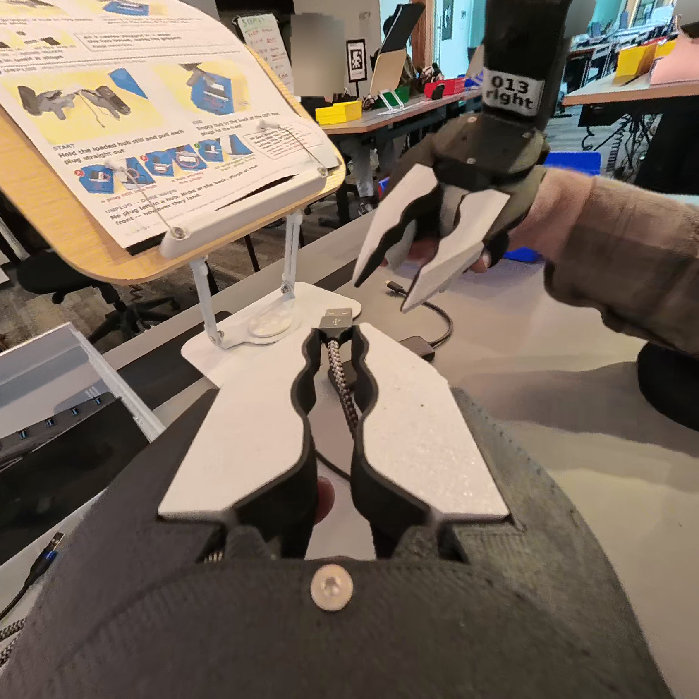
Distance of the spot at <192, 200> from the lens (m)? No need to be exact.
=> Around 0.3 meters.
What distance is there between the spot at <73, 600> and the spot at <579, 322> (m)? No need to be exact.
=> 0.5 meters
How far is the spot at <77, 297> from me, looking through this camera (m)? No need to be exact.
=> It's 2.4 meters away.
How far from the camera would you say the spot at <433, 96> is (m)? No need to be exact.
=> Maybe 2.7 meters.
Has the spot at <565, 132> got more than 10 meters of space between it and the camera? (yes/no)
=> No
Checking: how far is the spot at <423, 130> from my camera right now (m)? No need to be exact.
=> Close to 3.2 meters.
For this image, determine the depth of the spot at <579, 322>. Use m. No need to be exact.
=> The depth is 0.4 meters.
